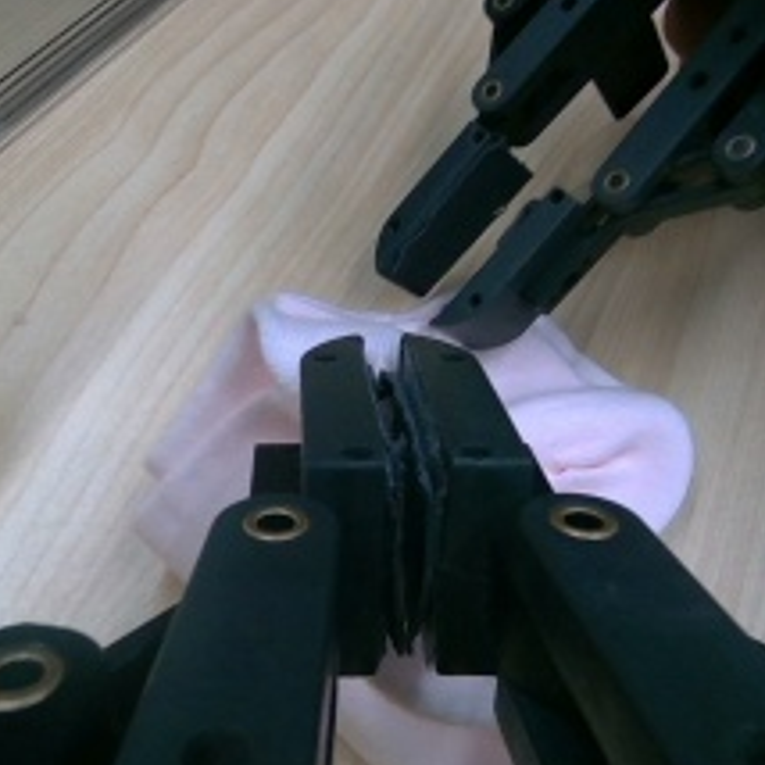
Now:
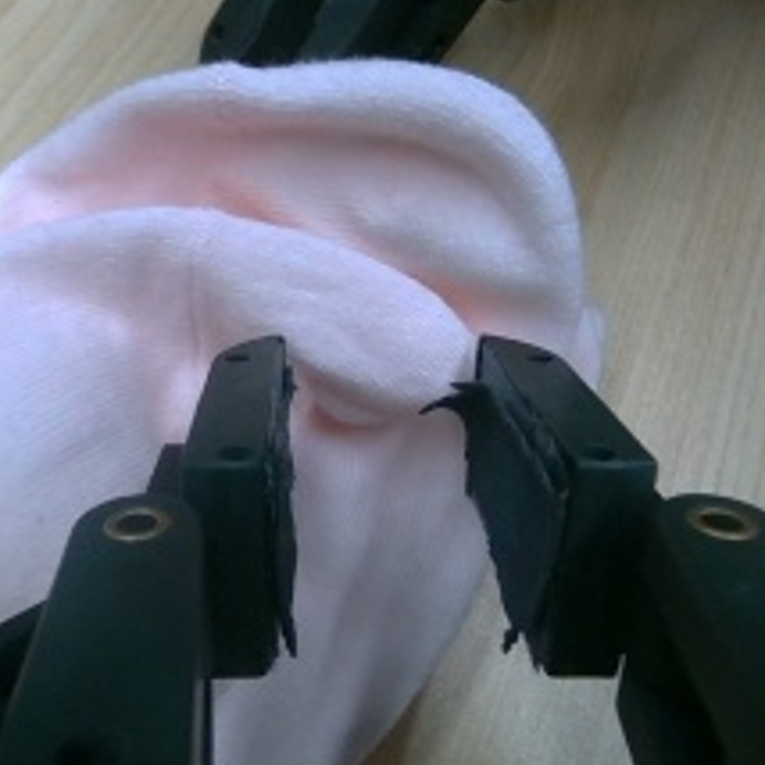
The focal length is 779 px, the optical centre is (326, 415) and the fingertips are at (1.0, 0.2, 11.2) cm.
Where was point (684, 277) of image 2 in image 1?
[746, 416]
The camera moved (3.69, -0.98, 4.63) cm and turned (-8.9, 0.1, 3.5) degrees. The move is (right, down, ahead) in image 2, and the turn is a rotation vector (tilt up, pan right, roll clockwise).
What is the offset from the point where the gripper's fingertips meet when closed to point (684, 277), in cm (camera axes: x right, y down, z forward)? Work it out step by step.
Same point in image 1: (746, 416)
Lens distortion: small
Without the rotation = (746, 416) rotated by (8.9, -0.1, -3.5) degrees = (746, 268)
Disparity in x = 746 − 684 = 62 px
Pixels from centre = 746 − 326 = 420 px
Depth = (focal length × move right − pixels from centre × move ahead) ÷ disparity = (779 × 3.69 − 420 × 4.63) ÷ 62 = (2874.51 − 1944.6) ÷ 62 = 929.91 ÷ 62 = 15.0 cm
Right of the camera = (x − centre x) × depth ÷ focal length = (684 − 326) × 15.0 ÷ 779 = 6.9 cm
Down from the camera = (y − centre y) × depth ÷ focal length = (277 − 415) × 15.0 ÷ 779 = -2.7 cm
Offset = (right, down, depth) − fingertips = (6.9, -2.7, 15.0) − (1.0, 0.2, 11.2) = (5.9, -2.9, 3.8) cm
Is that point where the fingertips would close? no
